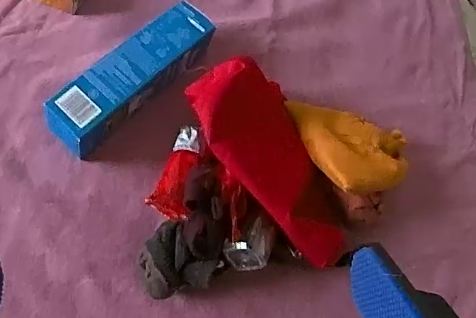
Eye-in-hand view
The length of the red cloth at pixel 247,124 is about one hundred seventy-nine millimetres.
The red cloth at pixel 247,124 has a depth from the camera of three hundred fifty-nine millimetres.
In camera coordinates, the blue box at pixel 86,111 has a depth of three hundred fifty-one millimetres.
